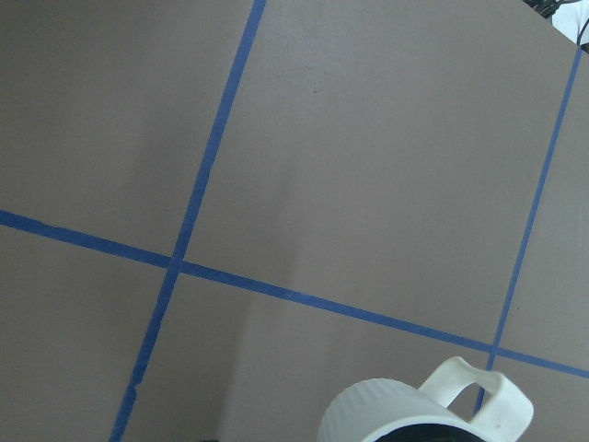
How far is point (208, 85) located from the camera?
352 millimetres

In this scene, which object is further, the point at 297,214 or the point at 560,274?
the point at 560,274

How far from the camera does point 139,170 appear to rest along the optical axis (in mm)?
333

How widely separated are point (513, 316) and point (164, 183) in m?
0.437

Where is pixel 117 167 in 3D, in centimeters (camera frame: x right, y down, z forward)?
(-13.5, -4.3, 32.6)

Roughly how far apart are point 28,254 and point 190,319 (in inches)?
5.07

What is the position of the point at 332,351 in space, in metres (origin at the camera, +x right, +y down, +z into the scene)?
(0.037, 0.124, 0.416)

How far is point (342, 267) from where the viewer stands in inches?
16.36

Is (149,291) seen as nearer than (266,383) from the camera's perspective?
Yes

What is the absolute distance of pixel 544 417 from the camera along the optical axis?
0.558 m

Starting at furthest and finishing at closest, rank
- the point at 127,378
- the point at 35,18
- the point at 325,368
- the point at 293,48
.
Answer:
the point at 325,368 → the point at 293,48 → the point at 127,378 → the point at 35,18

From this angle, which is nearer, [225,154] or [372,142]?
[225,154]

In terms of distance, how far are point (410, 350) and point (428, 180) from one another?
18.2cm

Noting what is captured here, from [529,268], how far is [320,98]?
1.127 ft

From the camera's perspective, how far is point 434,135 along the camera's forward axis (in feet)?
1.487

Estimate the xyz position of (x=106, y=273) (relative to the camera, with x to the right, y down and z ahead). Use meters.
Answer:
(-0.144, 0.039, 0.328)

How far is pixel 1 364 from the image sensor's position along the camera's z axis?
0.302m

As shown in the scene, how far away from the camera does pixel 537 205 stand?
0.528 metres

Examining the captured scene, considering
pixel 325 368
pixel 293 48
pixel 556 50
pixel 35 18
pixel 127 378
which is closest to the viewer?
pixel 35 18

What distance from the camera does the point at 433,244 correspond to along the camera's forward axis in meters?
0.462

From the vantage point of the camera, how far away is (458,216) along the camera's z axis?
1.557 ft

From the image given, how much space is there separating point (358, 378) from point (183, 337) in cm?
18.4

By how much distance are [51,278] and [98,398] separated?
0.328 feet
